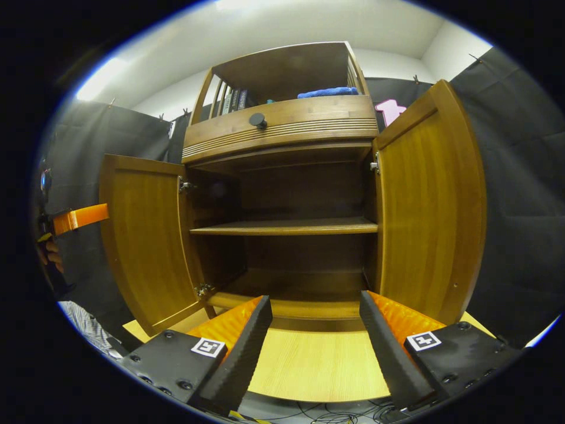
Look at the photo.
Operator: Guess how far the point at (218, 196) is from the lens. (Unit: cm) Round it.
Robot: The depth is 71 cm.
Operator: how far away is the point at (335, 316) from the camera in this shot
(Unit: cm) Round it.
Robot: Roughly 44 cm.
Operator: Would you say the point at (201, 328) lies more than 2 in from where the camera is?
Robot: Yes.
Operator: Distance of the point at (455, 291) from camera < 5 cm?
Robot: No.
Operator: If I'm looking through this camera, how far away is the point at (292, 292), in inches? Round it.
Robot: I'd say 25 in.
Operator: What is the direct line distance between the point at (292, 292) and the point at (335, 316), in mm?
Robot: About 217 mm apart.
